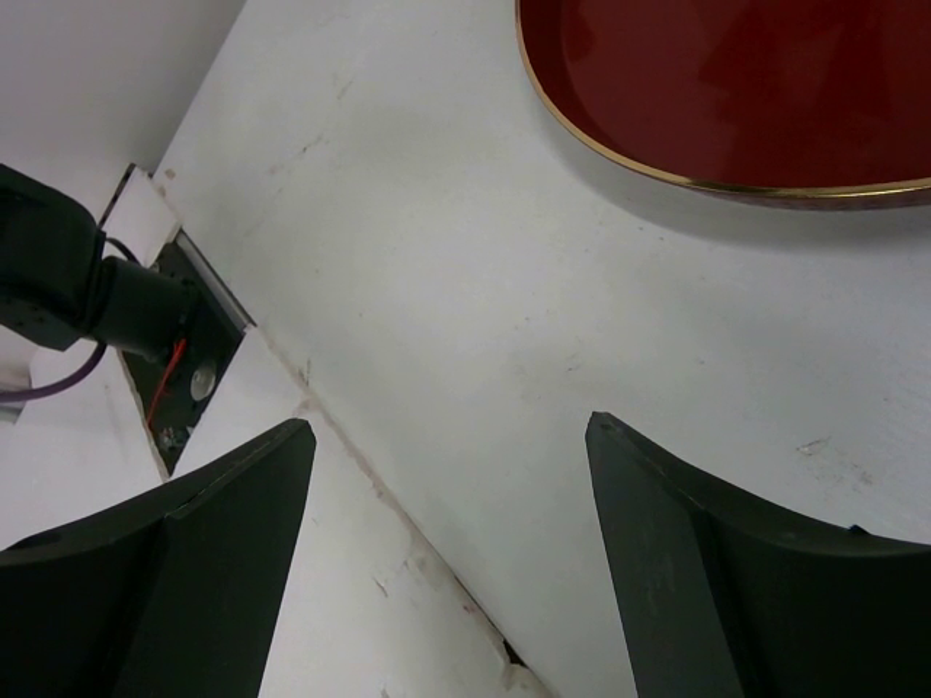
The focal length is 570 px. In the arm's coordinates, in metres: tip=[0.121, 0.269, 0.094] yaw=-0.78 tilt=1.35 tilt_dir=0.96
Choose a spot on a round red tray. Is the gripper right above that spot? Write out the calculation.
Round red tray: at (790, 102)
Spot straight below the gripper: (590, 475)
Gap right in the image ≈ 0.093 m
Gap up in the image ≈ 0.111 m
Image right, in the arm's axes = (cos(yaw), sin(yaw)) = (cos(-0.78), sin(-0.78)) = (0.711, -0.703)
Image up, in the arm's axes = (-sin(yaw), cos(yaw)) = (0.703, 0.711)
Move = gap right * image right + gap up * image up = 0.093 * (0.711, -0.703) + 0.111 * (0.703, 0.711) = (0.144, 0.014) m
Target = tip + move = (0.121, 0.269) + (0.144, 0.014) = (0.265, 0.283) m
Distance to move = sqrt(0.144^2 + 0.014^2) = 0.145 m
Lined up (within 0.02 m)? 0.145 >= 0.02, so no
